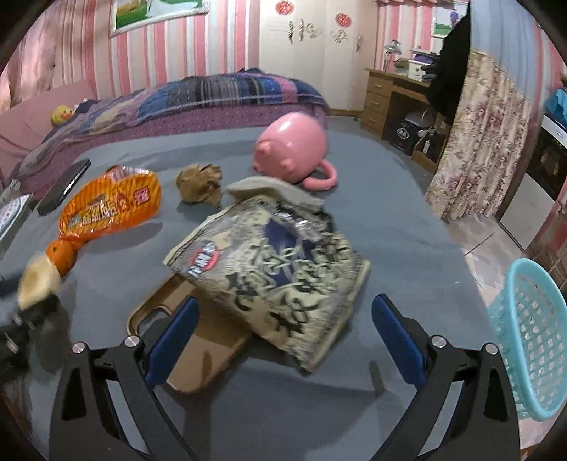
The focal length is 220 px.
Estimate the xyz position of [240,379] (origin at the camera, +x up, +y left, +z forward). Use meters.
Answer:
(-0.088, 0.026, 0.108)

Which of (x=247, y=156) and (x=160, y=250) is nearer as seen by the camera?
(x=160, y=250)

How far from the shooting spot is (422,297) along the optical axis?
0.151m

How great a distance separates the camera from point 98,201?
0.172 metres

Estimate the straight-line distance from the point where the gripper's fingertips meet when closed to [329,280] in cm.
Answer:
2.9

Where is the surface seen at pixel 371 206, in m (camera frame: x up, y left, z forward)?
(0.029, -0.099, 0.232)

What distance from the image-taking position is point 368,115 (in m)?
2.045

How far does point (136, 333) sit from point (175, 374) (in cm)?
4.3

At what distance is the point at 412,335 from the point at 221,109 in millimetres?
1148

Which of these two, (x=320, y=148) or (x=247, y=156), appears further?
(x=247, y=156)

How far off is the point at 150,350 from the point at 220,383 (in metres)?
0.066

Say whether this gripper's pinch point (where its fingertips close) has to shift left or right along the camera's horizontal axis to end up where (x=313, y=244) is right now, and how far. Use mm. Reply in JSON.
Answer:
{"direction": "right", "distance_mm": 19}

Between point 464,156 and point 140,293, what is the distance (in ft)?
3.812

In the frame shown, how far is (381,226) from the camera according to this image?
0.210m

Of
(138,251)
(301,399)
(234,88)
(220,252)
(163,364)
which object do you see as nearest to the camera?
(163,364)

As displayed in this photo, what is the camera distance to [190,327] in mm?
91

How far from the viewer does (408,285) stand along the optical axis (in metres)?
0.159

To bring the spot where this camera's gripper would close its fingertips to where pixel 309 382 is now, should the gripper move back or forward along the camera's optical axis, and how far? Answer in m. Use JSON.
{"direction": "back", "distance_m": 0.020}

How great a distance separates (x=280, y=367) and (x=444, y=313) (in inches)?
5.51

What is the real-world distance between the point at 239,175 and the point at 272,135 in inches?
2.79

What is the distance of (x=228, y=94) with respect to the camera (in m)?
0.916

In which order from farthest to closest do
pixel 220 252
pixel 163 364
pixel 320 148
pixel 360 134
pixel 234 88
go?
pixel 360 134 > pixel 234 88 > pixel 320 148 > pixel 220 252 > pixel 163 364

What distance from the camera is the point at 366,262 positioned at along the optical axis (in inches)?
6.56

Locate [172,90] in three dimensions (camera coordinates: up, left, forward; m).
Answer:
(0.803, 0.633, 0.920)

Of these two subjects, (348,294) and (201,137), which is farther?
(201,137)

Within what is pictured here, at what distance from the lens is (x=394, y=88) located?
1.561 m

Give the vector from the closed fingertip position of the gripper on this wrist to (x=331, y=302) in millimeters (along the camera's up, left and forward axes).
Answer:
(-6, -28, -2)
